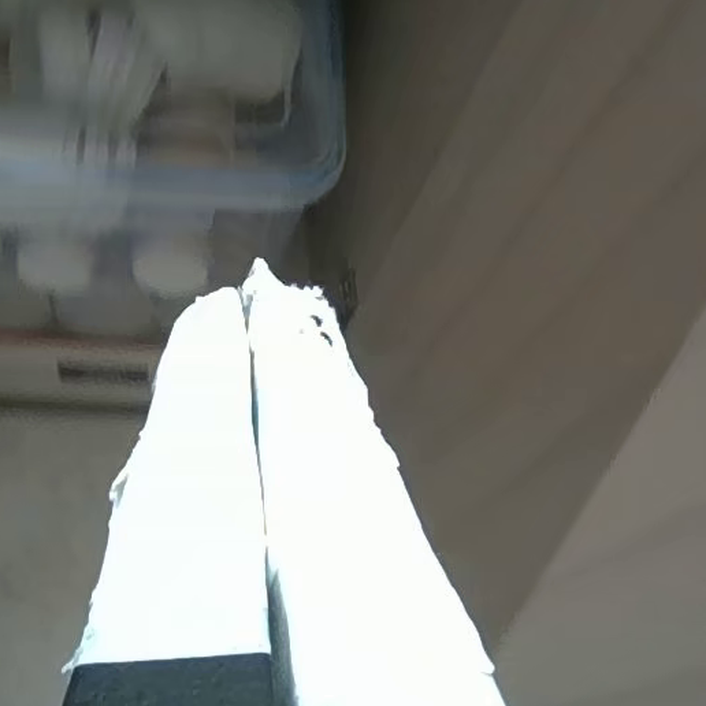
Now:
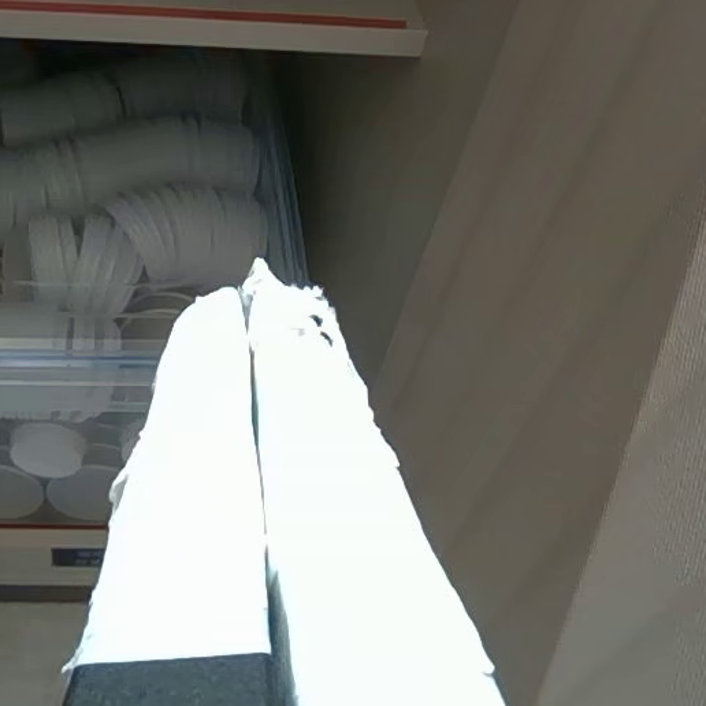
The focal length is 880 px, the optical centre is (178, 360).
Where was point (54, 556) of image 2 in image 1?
[60, 368]
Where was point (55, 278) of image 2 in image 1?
[66, 80]
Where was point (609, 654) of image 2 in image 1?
[638, 541]
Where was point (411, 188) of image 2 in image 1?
out of view
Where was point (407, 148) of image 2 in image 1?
out of view
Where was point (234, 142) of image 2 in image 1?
out of view
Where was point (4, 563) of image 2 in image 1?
[10, 375]
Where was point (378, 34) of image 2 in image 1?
out of view
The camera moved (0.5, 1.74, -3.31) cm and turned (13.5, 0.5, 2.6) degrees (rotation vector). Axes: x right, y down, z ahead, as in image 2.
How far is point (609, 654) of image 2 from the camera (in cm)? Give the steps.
Same point in image 1: (638, 541)
Lens distortion: small
Corrected for the turn = (638, 541) rotated by (-13.5, -0.5, -2.6) degrees = (677, 748)
Disparity in y = 748 - 654 = 94 px
Pixels from centre = 748 - 360 = 388 px
Depth = (focal length · move down - pixels from centre · move ahead) / disparity = (880 · 1.74 - 388 · (-3.31)) / 94 = (1531.2 - (-1284.28)) / 94 = 2815.48 / 94 = 30.0 cm
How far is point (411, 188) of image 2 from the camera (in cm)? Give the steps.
Same point in image 1: out of view, so can't triangulate
Depth ≈ 46.7 cm
